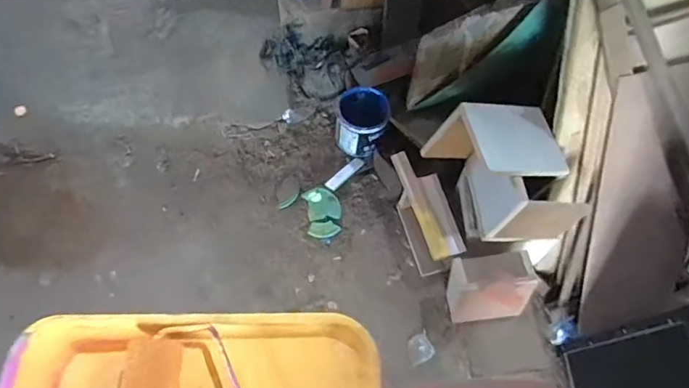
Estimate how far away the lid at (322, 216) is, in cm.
162.5
